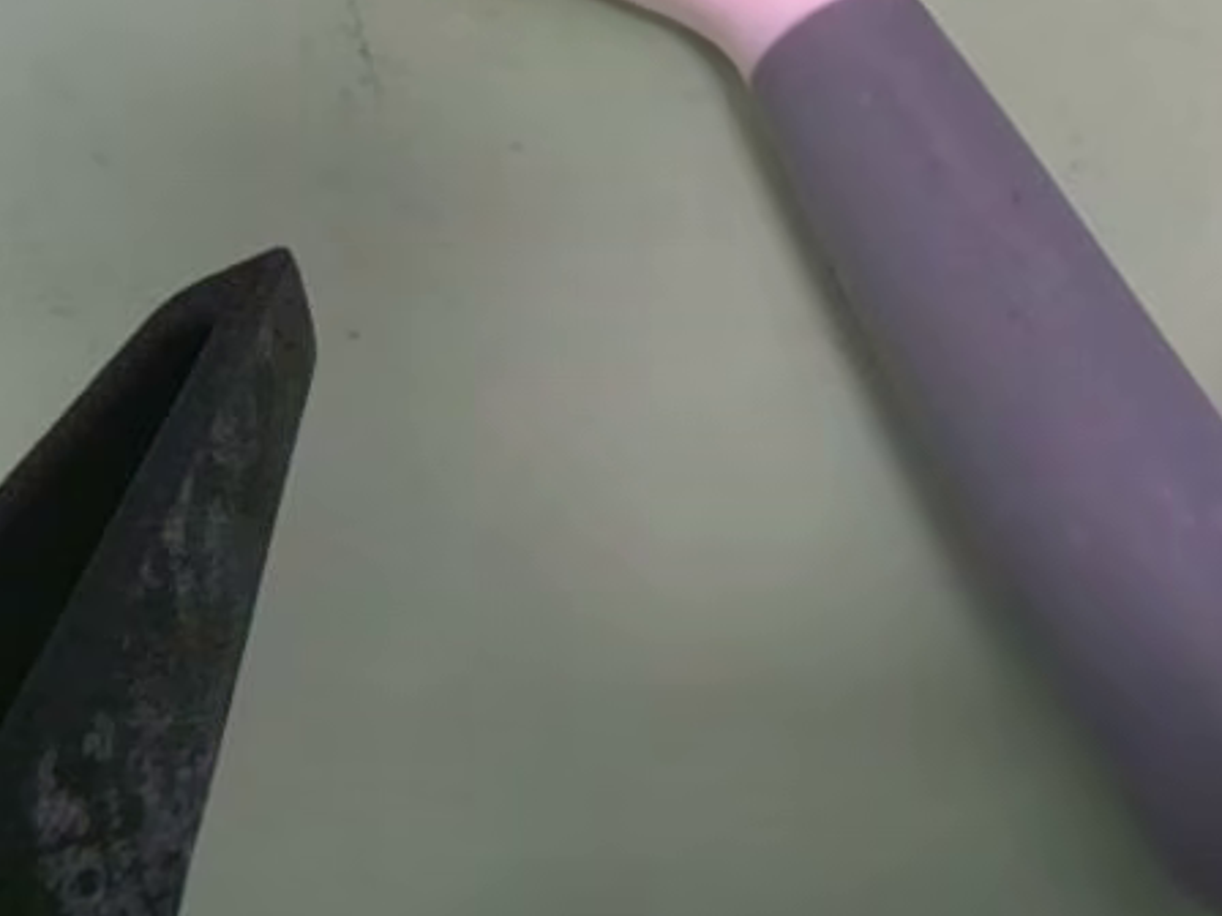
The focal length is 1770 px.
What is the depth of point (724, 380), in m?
0.162
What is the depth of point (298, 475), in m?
0.162
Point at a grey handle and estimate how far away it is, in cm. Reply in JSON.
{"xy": [1217, 669], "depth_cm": 13.5}
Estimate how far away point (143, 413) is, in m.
0.102
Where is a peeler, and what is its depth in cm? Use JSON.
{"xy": [1119, 519], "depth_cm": 13.9}
